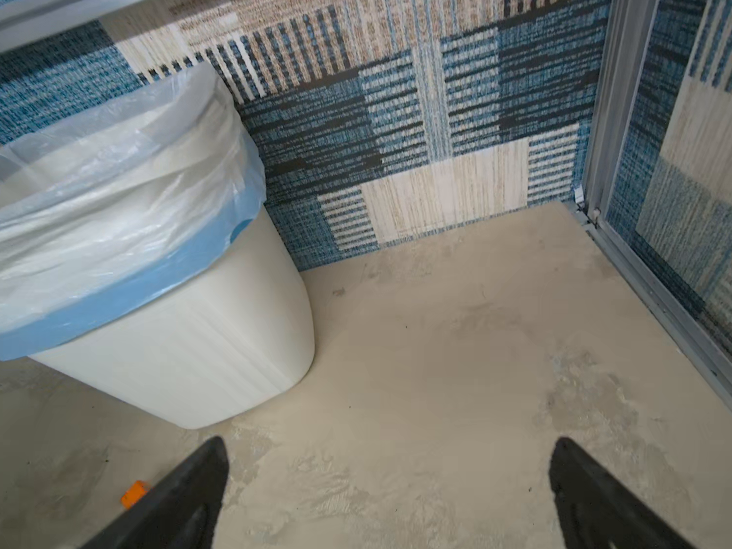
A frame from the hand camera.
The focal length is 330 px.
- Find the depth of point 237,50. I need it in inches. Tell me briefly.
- In camera coordinates, point 237,50 has a depth of 15.5 in.
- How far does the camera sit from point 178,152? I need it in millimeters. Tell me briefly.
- The distance between the lens and point 178,152 is 223 mm.
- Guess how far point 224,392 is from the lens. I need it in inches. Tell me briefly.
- The depth of point 224,392 is 14.8 in.
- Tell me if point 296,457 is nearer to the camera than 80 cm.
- Yep.
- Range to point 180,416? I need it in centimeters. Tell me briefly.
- The camera sees point 180,416 at a depth of 39.1 cm.
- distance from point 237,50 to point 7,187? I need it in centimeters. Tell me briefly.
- A string stretched from point 237,50 to point 7,187 would measure 26.6 cm.
